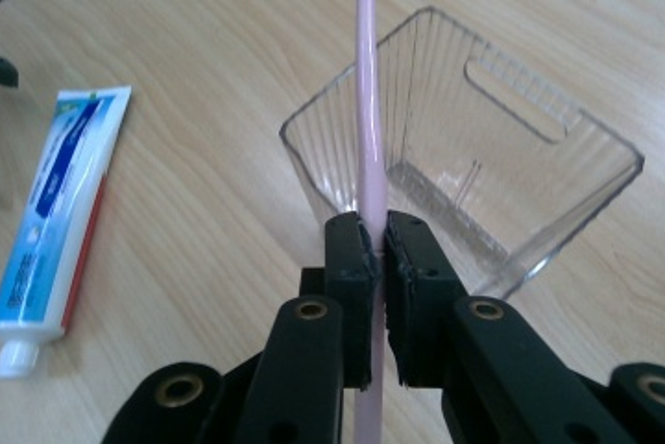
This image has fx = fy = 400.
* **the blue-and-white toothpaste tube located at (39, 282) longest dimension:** 21cm
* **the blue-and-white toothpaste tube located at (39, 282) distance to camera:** 23cm
